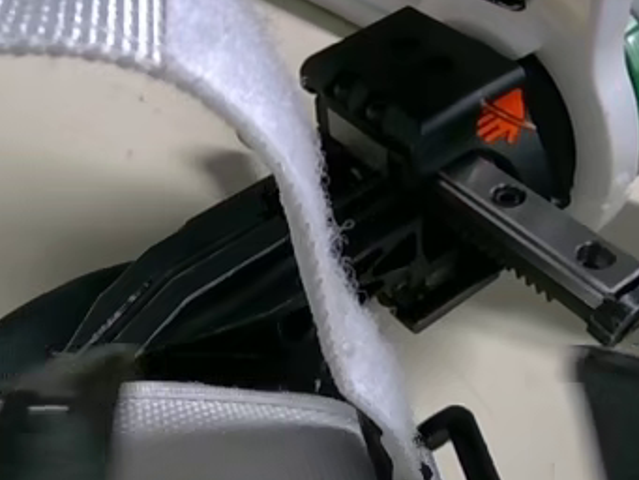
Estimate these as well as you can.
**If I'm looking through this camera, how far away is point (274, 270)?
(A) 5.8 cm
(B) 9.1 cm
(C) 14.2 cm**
C

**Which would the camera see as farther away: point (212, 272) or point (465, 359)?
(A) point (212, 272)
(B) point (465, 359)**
B

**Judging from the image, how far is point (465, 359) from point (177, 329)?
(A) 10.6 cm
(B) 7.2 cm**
A

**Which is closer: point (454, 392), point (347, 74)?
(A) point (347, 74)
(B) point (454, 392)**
A

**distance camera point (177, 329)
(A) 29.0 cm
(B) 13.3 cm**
B

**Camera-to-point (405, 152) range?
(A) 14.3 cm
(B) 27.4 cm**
A

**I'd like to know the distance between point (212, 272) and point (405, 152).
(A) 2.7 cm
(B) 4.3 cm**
B

